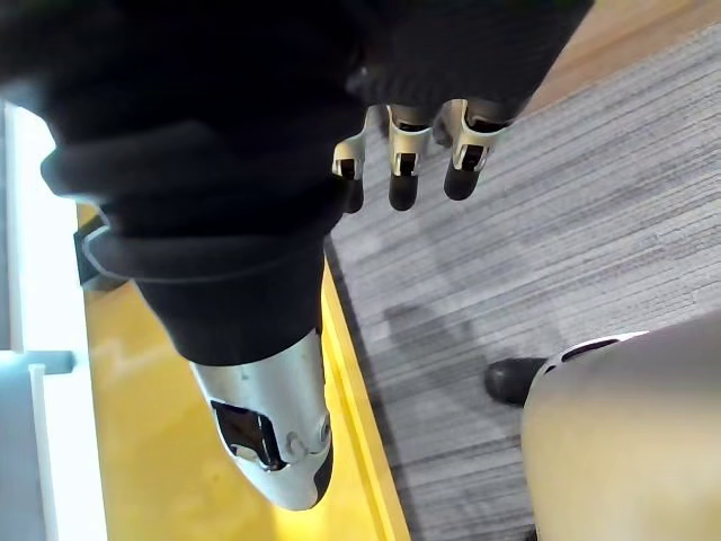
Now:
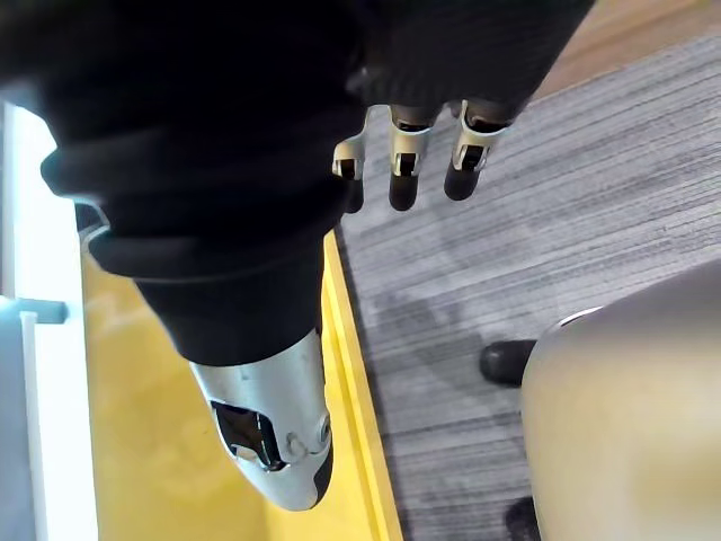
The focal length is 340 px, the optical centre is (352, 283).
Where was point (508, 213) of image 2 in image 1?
[500, 232]
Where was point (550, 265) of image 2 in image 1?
[546, 280]
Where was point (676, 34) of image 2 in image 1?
[645, 48]
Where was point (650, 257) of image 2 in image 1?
[645, 265]
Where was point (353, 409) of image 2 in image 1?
[360, 443]
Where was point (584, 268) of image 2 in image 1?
[580, 281]
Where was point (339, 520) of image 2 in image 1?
out of view
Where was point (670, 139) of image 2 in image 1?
[651, 148]
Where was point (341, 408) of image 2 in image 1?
[347, 439]
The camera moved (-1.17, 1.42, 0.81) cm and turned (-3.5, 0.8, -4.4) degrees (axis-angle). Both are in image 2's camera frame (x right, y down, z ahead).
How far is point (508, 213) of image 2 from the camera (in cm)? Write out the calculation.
In image 1: (500, 232)
Lens distortion: small
With the camera's turn undone = (500, 232) rotated by (3.5, -0.8, 4.4) degrees = (500, 222)
Shift in y = 222 − 213 = 9 px, too small to triangulate
Estimated depth ≈ 60.0 cm
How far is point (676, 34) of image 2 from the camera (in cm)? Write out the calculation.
In image 1: (645, 48)
Lens distortion: too large to triangulate
Estimated depth ≈ 48.8 cm
